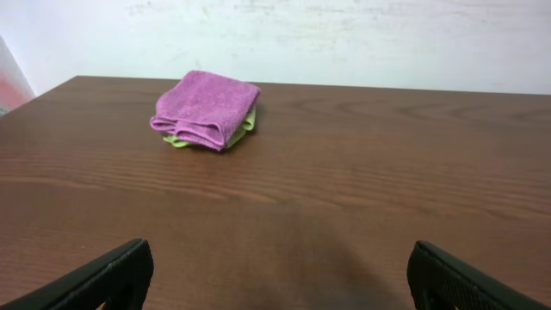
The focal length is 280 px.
For the fingers to line up with the purple cloth at column 203, row 108, the hand should shift 0.106 m left.
The distance separating the green cloth at column 247, row 124 from the fingertips is 0.337 m.
Along the tool axis, the purple cloth at column 203, row 108 sits beyond the tool tip by 0.317 m.
